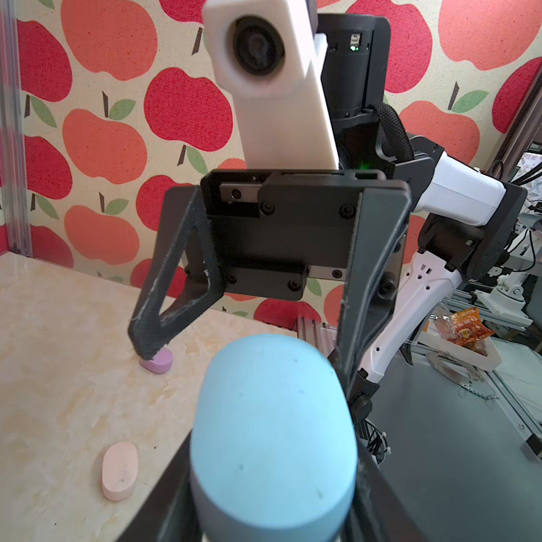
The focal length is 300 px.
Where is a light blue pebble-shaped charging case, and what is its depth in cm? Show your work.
Position in the image: (272, 445)
Endpoints: (191, 438), (355, 438)
Apparent span = 355 - 191 = 164 px
Physical span ~ 3.9 cm
Depth = focal length * physical span / apparent span = 300 * 3.9 / 164 = 7.1 cm
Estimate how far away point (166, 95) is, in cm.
62.5
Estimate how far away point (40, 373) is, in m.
0.48
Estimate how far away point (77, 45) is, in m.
0.60
